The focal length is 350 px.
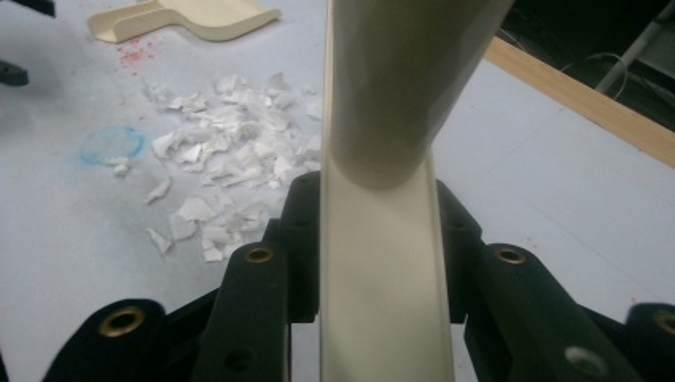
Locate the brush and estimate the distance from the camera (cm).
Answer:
[382, 263], 7.7 cm

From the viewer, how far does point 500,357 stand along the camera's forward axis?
6.2 cm

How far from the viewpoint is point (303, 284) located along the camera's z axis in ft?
0.25

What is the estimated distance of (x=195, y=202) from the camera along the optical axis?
0.26m

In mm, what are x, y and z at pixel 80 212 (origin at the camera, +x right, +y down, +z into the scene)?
(-186, 16, 250)

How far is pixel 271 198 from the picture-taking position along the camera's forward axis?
0.27 m

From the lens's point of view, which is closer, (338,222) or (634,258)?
(338,222)

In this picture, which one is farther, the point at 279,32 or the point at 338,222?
the point at 279,32

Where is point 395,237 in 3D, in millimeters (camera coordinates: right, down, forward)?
(14, 11, 80)

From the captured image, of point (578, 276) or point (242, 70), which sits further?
point (242, 70)

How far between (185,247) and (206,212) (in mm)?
30

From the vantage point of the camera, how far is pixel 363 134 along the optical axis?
3.09 inches

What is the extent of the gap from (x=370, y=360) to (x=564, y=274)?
247mm

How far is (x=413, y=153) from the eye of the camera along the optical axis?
3.25 inches

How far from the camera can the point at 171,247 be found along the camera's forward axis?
0.783 feet

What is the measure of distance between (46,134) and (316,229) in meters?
0.32

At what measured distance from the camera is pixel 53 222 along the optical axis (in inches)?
9.59

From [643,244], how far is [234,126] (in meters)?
0.35
